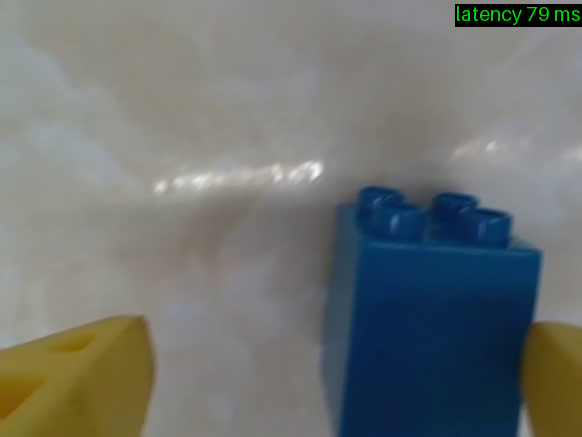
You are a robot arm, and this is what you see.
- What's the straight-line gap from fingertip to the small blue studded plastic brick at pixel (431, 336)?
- roughly 17 millimetres
